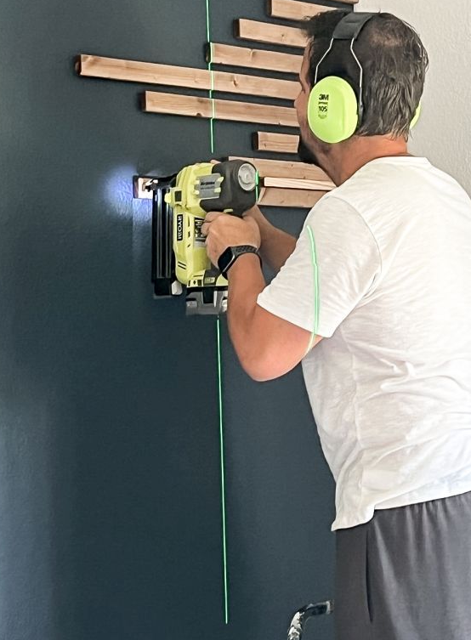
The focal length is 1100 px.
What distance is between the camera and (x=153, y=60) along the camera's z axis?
7.44 ft

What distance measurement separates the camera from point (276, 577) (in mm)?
2468

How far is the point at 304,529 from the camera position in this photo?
8.27ft

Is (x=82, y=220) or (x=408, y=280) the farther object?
(x=82, y=220)

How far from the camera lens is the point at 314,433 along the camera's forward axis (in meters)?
2.56

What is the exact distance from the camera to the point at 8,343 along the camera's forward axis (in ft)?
6.71

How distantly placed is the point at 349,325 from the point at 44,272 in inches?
25.0

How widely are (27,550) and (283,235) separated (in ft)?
2.52

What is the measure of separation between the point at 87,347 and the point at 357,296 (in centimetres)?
65

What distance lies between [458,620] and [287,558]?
30.3 inches

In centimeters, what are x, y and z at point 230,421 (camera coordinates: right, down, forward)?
(-1, 22, 239)

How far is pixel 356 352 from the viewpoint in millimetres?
1803

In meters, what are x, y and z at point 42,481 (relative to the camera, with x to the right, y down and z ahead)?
(-0.36, 0.30, 2.09)

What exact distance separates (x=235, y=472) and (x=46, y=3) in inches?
41.2

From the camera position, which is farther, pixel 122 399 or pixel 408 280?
pixel 122 399

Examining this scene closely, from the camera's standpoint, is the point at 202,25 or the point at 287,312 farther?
the point at 202,25

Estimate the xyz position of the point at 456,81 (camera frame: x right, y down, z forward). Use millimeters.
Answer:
(491, -532, 2436)

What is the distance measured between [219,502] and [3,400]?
559 millimetres

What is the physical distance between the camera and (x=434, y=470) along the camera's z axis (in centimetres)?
176

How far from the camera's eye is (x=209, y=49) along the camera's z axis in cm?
235

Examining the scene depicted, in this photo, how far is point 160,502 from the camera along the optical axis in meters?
2.26
